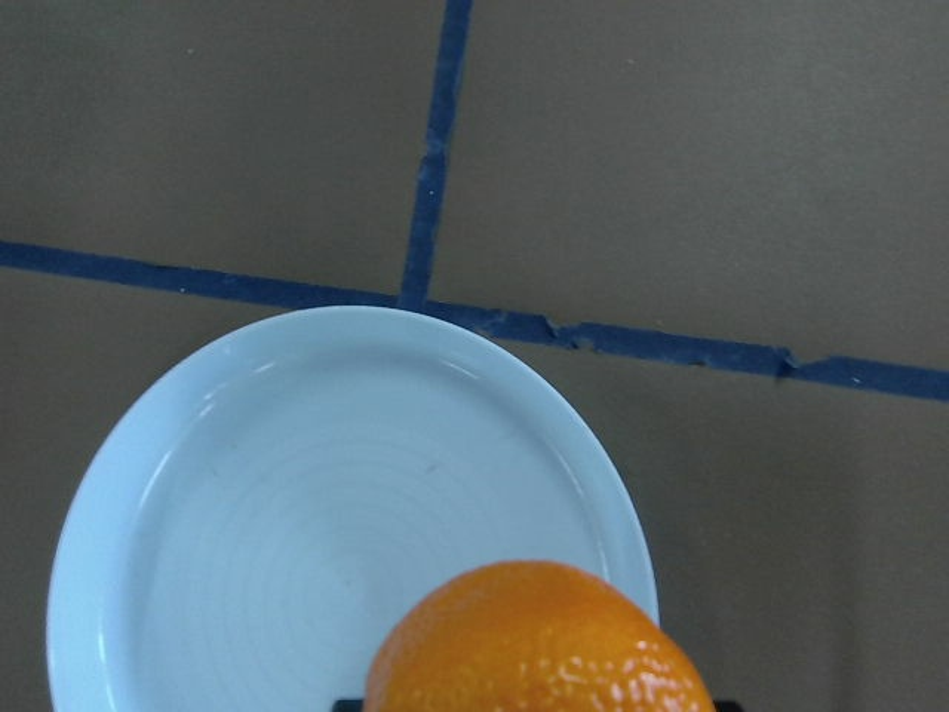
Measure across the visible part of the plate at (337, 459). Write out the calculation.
Physical size ≈ 17.9 cm
Edge pixels: (51, 583), (591, 432)
Size in the image = √((591 - 51)² + (583 - 432)²) = 561 px
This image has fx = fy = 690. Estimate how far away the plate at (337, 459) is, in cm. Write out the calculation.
Distance from the camera = focal length × physical size / size in the image = 690 × 17.9 / 561 = 22.0 cm
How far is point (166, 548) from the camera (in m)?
0.23
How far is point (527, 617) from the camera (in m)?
0.14
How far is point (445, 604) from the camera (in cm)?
15.5
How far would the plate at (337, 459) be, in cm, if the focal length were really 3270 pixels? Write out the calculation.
Distance from the camera = focal length × physical size / size in the image = 3270 × 17.9 / 561 = 104.3 cm
